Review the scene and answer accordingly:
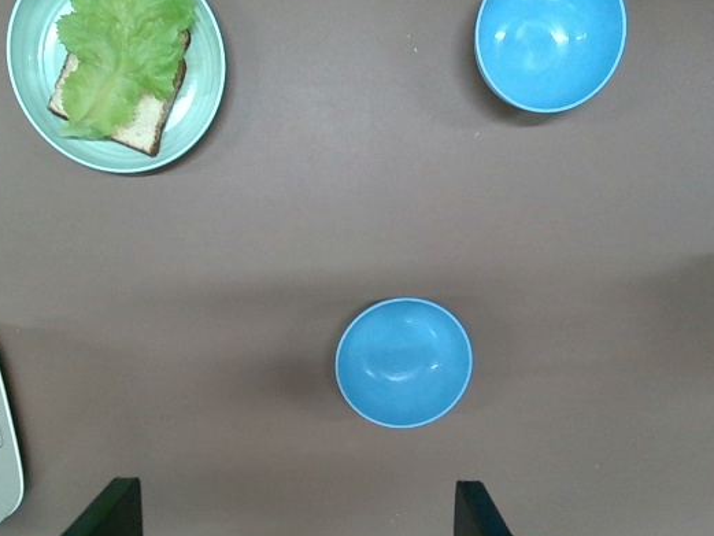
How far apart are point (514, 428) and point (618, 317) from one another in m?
0.164

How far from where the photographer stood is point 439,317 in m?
0.531

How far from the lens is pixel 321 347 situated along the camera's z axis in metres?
0.561

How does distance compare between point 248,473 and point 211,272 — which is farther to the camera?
point 248,473

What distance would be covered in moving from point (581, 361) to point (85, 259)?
0.535 meters

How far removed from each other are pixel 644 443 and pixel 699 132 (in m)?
0.339

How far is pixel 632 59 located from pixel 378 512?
543mm

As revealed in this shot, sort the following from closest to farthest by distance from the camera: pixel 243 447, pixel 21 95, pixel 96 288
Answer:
pixel 21 95 < pixel 96 288 < pixel 243 447

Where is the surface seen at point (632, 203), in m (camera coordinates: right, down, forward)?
(0.282, -0.066, 0.557)

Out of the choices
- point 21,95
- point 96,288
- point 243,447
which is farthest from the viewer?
point 243,447

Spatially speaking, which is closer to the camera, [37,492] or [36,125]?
[36,125]

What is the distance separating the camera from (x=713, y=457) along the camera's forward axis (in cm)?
61.0

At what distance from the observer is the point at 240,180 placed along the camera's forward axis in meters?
0.528

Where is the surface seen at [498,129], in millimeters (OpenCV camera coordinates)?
(139, -136, 537)

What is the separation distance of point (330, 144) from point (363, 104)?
49mm

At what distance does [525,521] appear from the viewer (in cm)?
60.9

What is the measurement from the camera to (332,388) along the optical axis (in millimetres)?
569

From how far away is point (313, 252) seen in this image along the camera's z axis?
54.5 centimetres

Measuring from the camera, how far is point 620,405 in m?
0.592

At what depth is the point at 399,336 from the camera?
1.827ft

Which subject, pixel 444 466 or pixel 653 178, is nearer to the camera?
pixel 653 178

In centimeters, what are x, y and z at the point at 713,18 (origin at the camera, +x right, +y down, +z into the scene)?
(34.2, -23.9, 53.4)

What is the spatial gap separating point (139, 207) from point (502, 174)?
1.201 ft
